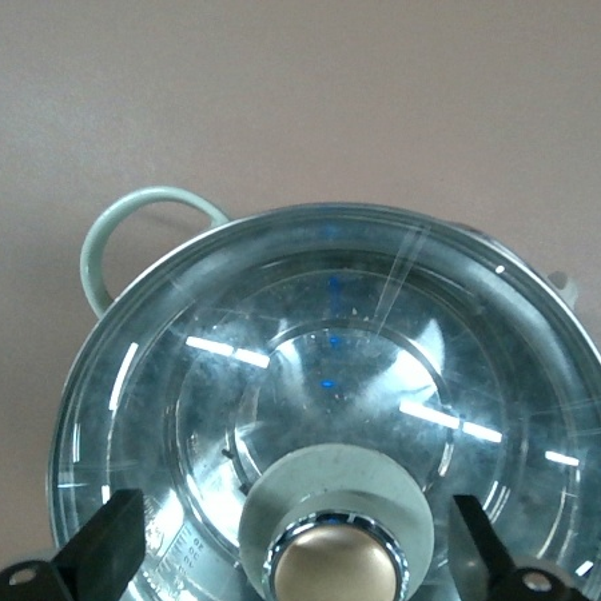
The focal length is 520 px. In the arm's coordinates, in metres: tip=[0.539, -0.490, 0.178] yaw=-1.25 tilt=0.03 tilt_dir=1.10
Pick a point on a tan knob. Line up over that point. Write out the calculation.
Tan knob: at (339, 576)
Going straight down, the gripper lands at: (297, 521)
Offset right in the image ≈ 0.014 m
Offset up in the image ≈ -0.010 m
Image right, in the arm's axes = (cos(yaw), sin(yaw)) = (cos(-1.25), sin(-1.25)) = (0.315, -0.949)
Image up, in the arm's axes = (-sin(yaw), cos(yaw)) = (0.949, 0.315)
Move = offset right × image right + offset up × image up = 0.014 × (0.315, -0.949) + (-0.010) × (0.949, 0.315) = (-0.005, -0.016) m
Target = tip + move = (0.539, -0.490) + (-0.005, -0.016) = (0.534, -0.506) m
Length of the move = √((-0.005)² + (-0.016)²) = 0.017 m
Already lined up (within 0.02 m)? 0.017 < 0.02, so yes
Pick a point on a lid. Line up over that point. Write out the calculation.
Lid: at (339, 387)
Going straight down, the gripper lands at: (297, 521)
Offset right in the image ≈ 0.014 m
Offset up in the image ≈ 0.016 m
Image right, in the arm's axes = (cos(yaw), sin(yaw)) = (cos(-1.25), sin(-1.25)) = (0.315, -0.949)
Image up, in the arm's axes = (-sin(yaw), cos(yaw)) = (0.949, 0.315)
Move = offset right × image right + offset up × image up = 0.014 × (0.315, -0.949) + 0.016 × (0.949, 0.315) = (0.020, -0.008) m
Target = tip + move = (0.539, -0.490) + (0.020, -0.008) = (0.559, -0.498) m
Length of the move = √(0.020² + (-0.008)²) = 0.022 m
Already lined up (within 0.02 m)? 0.022 ≥ 0.02, so no
